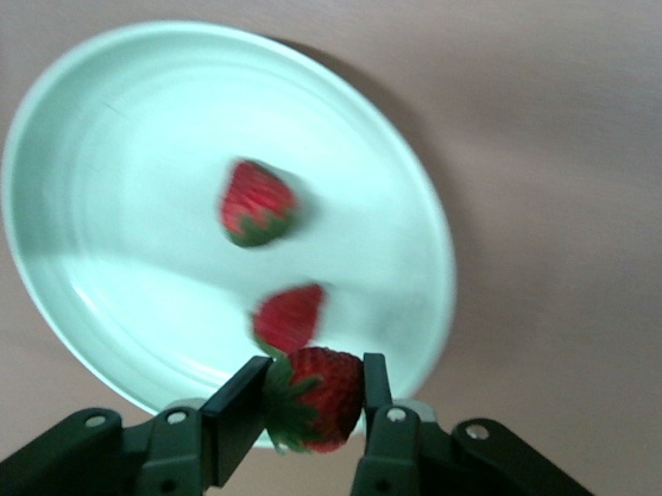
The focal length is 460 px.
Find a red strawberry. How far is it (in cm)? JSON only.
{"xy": [258, 207], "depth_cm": 17.6}
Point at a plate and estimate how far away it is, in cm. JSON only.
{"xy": [128, 133], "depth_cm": 20.0}
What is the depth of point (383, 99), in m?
0.178
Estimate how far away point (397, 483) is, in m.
0.086
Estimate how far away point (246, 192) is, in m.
0.178
